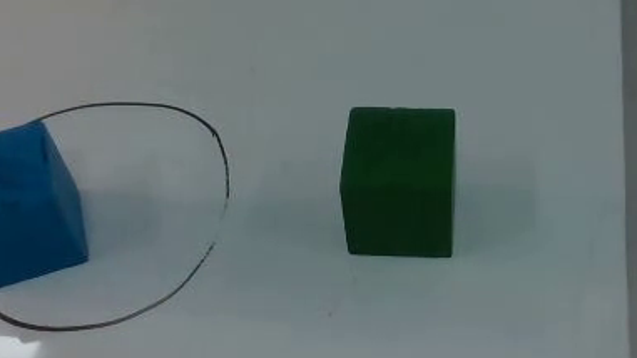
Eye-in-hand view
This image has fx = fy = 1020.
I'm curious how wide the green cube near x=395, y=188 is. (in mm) 48 millimetres
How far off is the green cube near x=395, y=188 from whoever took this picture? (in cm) 43 centimetres
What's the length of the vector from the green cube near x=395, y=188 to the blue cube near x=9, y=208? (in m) 0.17 metres
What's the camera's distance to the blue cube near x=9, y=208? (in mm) 438 millimetres
